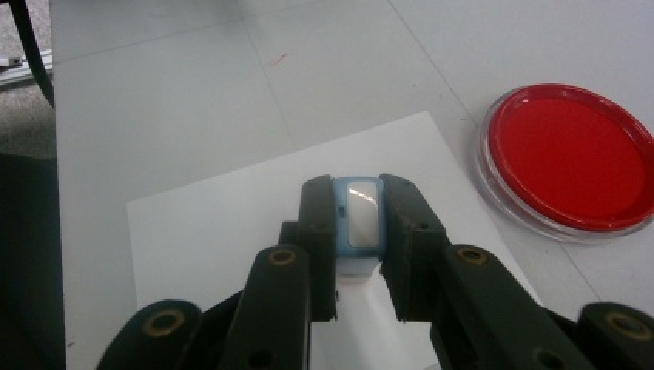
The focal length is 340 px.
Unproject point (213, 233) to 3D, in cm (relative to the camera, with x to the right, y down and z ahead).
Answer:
(-4.8, 2.1, 14.3)

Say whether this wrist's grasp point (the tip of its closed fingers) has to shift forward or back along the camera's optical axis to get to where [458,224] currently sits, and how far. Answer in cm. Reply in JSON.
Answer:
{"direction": "forward", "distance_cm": 3.5}

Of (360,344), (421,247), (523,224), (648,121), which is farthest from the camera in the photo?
(648,121)

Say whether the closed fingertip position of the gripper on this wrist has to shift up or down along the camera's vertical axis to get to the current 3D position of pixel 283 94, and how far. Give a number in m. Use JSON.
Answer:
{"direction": "up", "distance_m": 0.054}

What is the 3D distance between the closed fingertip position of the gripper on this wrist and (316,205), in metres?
0.028

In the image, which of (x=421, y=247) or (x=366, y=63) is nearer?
(x=421, y=247)

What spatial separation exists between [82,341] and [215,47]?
0.507 feet

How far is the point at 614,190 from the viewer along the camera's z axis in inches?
5.63

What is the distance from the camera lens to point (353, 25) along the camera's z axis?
201mm

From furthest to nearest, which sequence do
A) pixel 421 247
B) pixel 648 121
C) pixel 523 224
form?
1. pixel 648 121
2. pixel 523 224
3. pixel 421 247

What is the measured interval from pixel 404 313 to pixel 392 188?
1.28 inches

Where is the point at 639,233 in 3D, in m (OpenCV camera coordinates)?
(0.139, 0.022, 0.148)

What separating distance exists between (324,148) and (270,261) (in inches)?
3.93

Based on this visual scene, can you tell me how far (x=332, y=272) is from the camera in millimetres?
78

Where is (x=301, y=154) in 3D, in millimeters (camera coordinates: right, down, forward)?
(-12, -14, 161)

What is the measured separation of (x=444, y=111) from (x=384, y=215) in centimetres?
10.7

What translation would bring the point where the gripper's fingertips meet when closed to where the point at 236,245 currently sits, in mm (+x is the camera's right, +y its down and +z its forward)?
(-47, 19, 29)

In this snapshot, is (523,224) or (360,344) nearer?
(360,344)

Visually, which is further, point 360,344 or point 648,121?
point 648,121

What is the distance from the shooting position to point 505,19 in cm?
20.7

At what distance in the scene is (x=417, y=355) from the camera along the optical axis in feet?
0.409

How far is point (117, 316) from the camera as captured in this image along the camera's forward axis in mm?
128

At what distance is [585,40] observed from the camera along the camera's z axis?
0.658 ft

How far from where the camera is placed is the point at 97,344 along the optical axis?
0.124 m

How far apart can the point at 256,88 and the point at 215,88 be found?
0.86 inches

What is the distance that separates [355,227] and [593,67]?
195mm

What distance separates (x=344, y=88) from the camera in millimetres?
180
